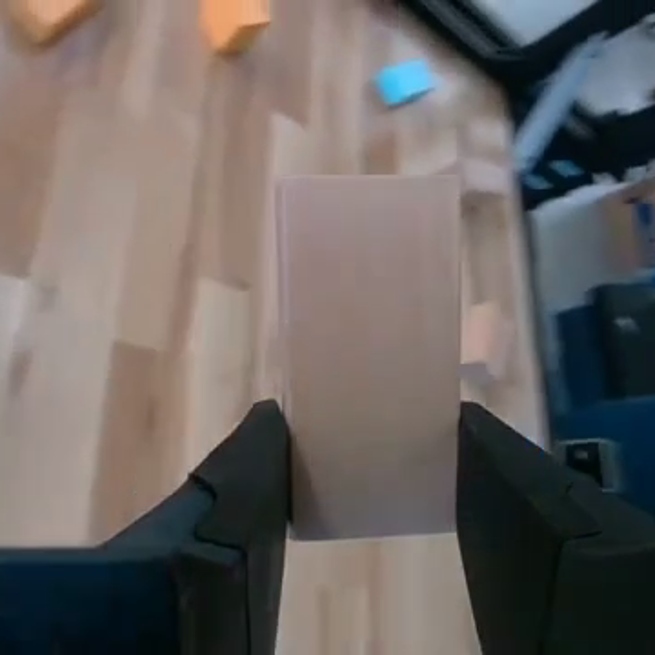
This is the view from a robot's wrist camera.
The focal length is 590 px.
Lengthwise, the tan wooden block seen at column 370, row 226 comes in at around 6 centimeters.
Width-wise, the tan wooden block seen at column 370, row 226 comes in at 3 centimeters.
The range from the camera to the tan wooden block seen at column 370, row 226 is 10 centimeters.
